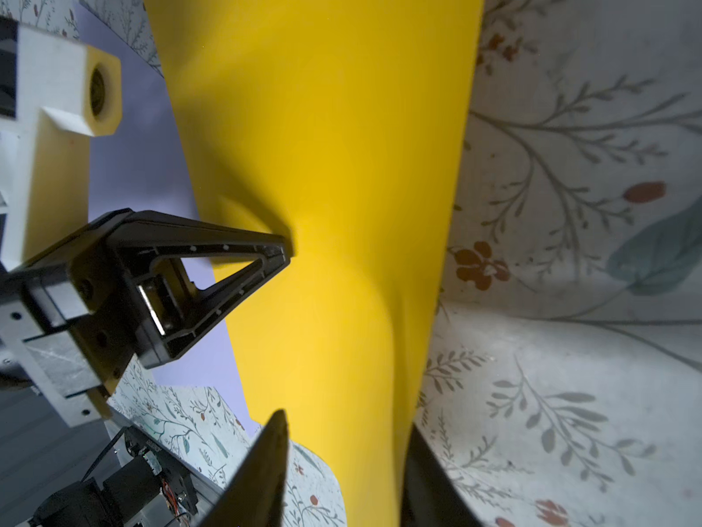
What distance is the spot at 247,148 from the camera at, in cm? 16.0
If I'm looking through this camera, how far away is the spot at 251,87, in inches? 5.7
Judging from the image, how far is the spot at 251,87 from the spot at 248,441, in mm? 269
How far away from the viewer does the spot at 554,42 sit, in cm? 8.8
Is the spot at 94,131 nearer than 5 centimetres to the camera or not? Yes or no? no
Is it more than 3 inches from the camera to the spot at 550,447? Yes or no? yes
